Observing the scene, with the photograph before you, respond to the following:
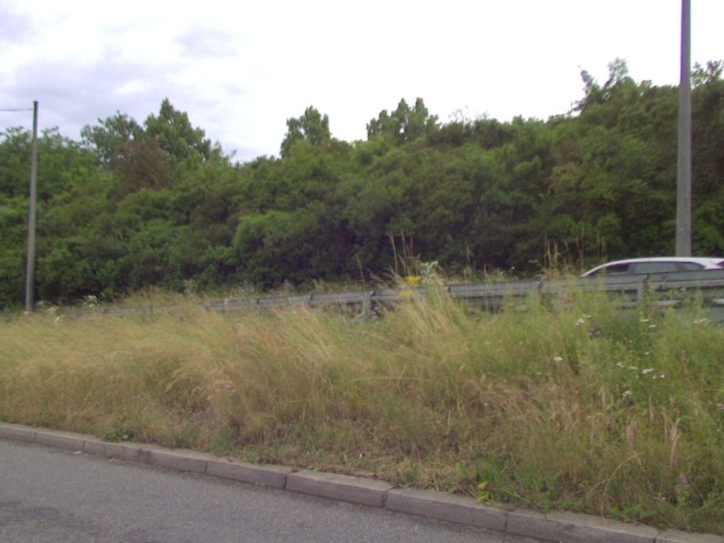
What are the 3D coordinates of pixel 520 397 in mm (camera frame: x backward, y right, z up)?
(-6541, 1420, -1104)

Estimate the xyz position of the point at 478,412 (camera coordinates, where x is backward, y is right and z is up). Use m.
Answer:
(-6.51, 1.04, -1.24)

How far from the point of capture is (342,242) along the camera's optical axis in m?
28.1

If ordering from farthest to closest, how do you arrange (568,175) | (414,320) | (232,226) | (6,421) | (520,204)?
(232,226)
(520,204)
(568,175)
(6,421)
(414,320)

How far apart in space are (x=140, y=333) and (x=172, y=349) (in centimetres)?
181

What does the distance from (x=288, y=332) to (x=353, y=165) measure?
2821cm

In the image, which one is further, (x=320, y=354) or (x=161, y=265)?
(x=161, y=265)

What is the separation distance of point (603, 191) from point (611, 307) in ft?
51.0

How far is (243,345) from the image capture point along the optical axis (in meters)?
8.40

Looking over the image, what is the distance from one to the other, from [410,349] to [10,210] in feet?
168

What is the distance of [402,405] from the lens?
6755 millimetres

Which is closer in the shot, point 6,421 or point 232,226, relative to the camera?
point 6,421

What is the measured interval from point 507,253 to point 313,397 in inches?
750

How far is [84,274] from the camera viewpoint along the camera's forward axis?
110ft

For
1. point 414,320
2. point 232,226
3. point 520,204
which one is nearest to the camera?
point 414,320

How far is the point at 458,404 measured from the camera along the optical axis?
686cm

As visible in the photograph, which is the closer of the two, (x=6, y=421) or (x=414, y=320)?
(x=414, y=320)

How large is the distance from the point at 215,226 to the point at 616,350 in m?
30.4

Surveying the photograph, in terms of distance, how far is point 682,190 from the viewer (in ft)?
67.3

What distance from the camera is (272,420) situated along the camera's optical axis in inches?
285

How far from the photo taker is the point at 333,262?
1149 inches

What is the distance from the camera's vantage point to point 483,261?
84.8ft

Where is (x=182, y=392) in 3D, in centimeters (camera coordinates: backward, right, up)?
(-866, -224, -146)
